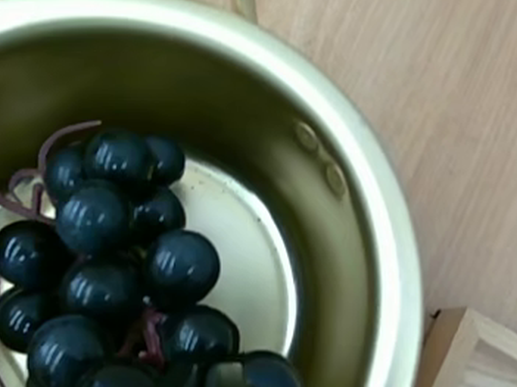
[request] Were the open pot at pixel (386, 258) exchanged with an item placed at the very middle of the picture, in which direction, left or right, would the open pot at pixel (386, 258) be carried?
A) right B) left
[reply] B)
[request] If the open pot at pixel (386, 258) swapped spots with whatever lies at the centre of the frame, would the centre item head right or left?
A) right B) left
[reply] A)
